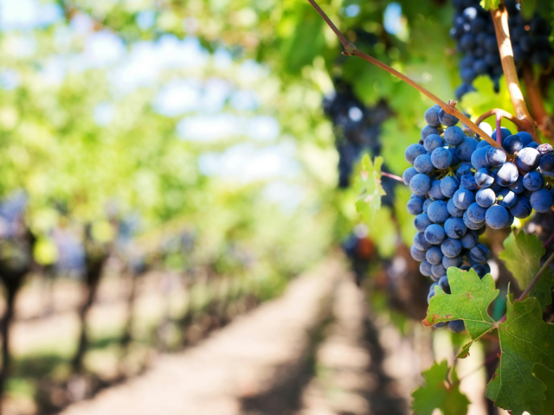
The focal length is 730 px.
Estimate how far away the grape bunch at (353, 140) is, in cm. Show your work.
Endpoints: (337, 78), (391, 205)
Actual size ≈ 18.7 cm
Apparent size = √((391 − 337)² + (205 − 78)²) = 138 px
Depth = focal length × actual size ÷ apparent size = 730 × 18.7 ÷ 138 = 98.9 cm
